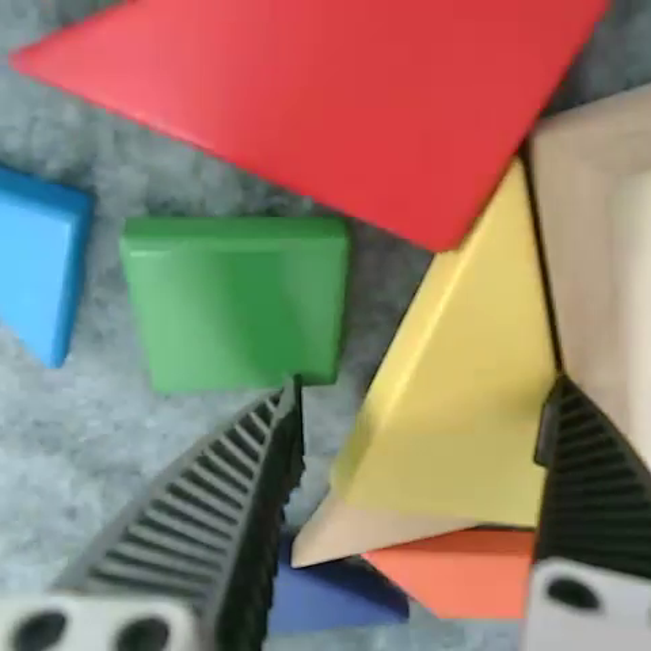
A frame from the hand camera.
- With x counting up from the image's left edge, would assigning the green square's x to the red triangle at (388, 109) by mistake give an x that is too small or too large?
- too small
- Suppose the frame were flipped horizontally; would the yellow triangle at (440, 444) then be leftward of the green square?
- yes
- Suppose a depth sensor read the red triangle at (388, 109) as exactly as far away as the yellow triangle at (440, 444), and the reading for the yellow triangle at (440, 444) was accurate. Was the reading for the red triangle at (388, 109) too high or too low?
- too high
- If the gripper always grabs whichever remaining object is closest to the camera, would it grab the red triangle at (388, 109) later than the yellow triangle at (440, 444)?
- no
